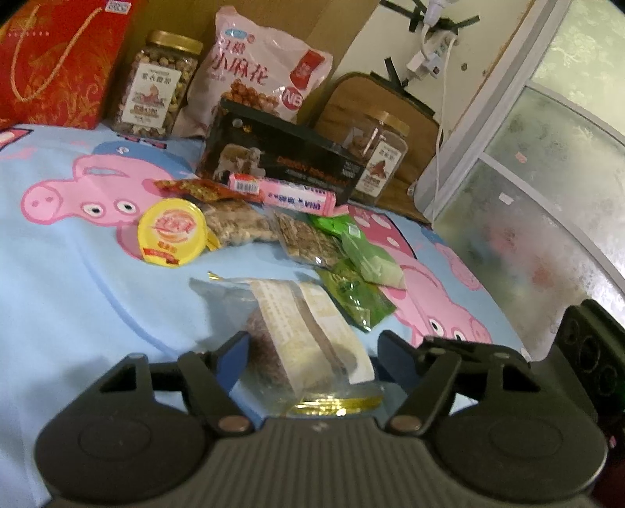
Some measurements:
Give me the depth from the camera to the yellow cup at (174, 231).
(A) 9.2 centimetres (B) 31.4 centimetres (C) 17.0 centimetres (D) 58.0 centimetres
(C) 17.0 centimetres

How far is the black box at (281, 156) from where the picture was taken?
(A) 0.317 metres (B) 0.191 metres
(A) 0.317 metres

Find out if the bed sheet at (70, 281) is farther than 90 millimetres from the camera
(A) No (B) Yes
(B) Yes

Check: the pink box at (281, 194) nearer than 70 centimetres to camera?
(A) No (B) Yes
(B) Yes

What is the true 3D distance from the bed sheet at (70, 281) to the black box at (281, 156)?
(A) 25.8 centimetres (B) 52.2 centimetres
(A) 25.8 centimetres

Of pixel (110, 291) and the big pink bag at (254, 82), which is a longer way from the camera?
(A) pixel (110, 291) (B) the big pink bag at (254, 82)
(B) the big pink bag at (254, 82)

